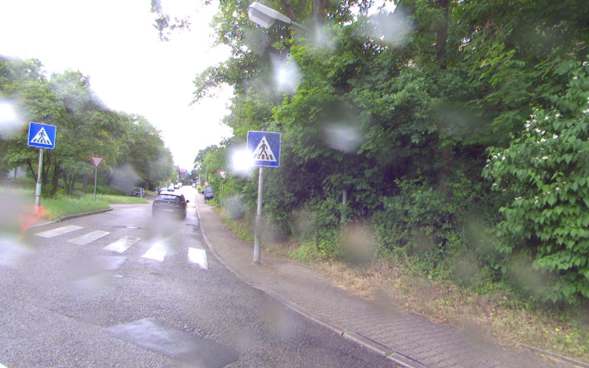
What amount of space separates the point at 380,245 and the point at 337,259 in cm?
124

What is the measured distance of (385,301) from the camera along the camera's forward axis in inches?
298

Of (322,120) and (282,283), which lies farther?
(322,120)

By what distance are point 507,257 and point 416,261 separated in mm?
2138

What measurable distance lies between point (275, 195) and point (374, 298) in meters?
7.55

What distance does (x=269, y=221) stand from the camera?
537 inches

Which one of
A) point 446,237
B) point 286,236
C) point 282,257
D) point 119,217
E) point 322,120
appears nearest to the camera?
point 446,237

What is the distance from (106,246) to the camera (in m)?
11.4

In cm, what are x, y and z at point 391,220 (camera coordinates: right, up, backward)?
(218, -80, -981)

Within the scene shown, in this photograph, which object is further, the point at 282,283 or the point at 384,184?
the point at 384,184

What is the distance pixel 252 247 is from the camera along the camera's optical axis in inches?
548

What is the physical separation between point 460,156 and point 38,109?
52.8ft

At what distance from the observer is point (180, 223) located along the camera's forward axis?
22.8m

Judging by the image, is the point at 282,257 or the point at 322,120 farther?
the point at 282,257

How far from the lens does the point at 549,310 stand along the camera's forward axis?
6.40 metres

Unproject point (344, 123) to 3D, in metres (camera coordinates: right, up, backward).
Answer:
(1.09, 1.26, -9.68)

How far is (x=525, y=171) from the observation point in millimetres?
6041

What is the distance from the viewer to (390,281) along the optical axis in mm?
8639

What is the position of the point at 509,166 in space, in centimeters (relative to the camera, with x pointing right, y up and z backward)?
(310, 24, -630)

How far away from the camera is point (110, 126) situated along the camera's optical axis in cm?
2044

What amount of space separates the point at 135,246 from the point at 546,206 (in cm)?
1001

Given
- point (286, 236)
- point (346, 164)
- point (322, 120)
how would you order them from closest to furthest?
point (322, 120) < point (346, 164) < point (286, 236)

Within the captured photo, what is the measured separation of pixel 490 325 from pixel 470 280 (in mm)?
1418
